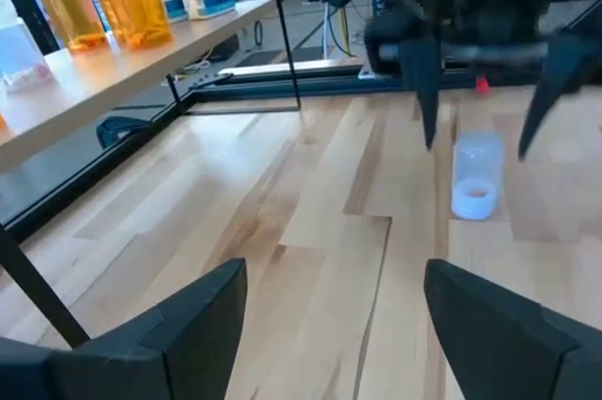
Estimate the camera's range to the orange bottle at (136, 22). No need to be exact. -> 0.32m
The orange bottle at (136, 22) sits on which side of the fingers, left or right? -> Left
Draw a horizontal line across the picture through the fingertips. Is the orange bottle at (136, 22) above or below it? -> Above
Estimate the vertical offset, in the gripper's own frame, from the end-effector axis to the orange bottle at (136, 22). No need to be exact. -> Up: 0.10m
